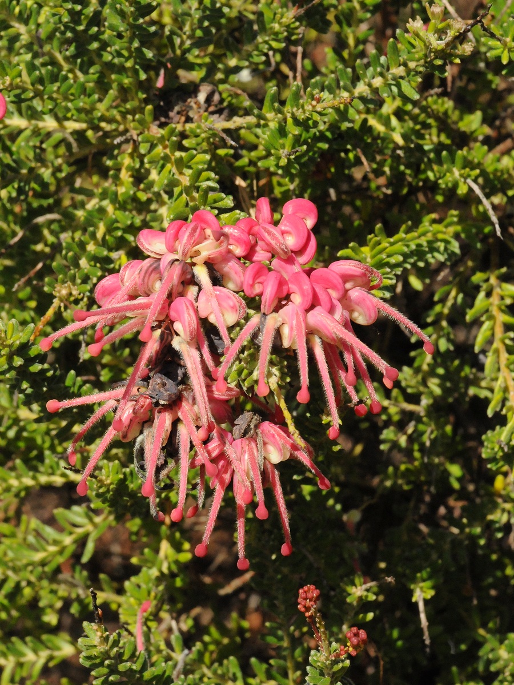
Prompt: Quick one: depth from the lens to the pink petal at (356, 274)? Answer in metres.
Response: 0.216 m.

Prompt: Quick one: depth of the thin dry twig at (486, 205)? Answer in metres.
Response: 0.254 m.

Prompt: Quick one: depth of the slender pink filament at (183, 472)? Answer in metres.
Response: 0.210 m.

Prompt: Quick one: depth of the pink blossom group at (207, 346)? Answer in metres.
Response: 0.212 m.

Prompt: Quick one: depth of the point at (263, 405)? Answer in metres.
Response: 0.218 m.

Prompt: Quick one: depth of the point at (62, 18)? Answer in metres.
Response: 0.249 m.

